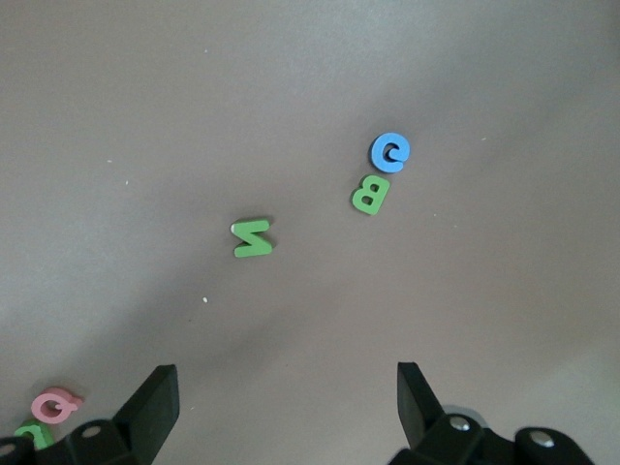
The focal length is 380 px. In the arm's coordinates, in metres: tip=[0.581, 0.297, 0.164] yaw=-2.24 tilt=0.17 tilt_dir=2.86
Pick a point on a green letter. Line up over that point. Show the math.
Green letter: at (366, 199)
Spot straight below the gripper: (285, 251)
Error right in the picture ≈ 0.069 m
Error up in the picture ≈ 0.045 m
Picture right, in the arm's axes = (cos(yaw), sin(yaw)) = (cos(-2.24), sin(-2.24)) = (-0.620, -0.784)
Picture up, in the arm's axes = (-sin(yaw), cos(yaw)) = (0.784, -0.620)
Move = error right × picture right + error up × picture up = 0.069 × (-0.620, -0.784) + 0.045 × (0.784, -0.620) = (-0.008, -0.082) m
Target = tip + move = (0.581, 0.297) + (-0.008, -0.082) = (0.573, 0.215) m
Length of the move = √((-0.008)² + (-0.082)²) = 0.082 m
Lined up before the move (within 0.02 m)? 0.082 ≥ 0.02, so no
